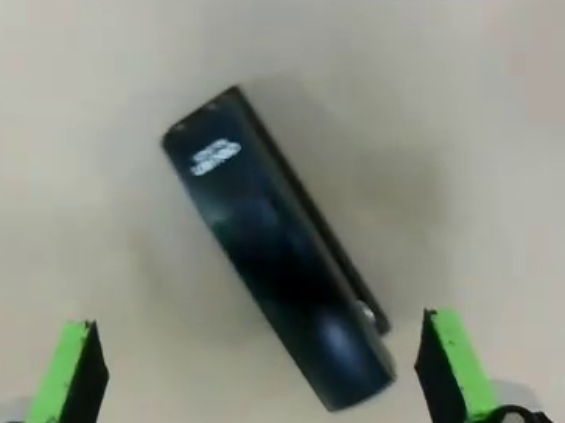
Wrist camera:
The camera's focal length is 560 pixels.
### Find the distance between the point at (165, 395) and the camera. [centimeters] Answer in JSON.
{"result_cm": 24.9}

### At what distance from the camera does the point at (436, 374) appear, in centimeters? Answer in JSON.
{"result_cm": 12.6}

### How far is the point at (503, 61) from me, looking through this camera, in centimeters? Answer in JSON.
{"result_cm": 20.9}

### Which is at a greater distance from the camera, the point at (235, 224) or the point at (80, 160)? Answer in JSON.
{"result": "point at (80, 160)"}

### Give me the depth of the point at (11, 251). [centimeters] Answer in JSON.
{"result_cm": 22.8}

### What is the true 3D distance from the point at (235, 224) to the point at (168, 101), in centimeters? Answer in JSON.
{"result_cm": 5.9}

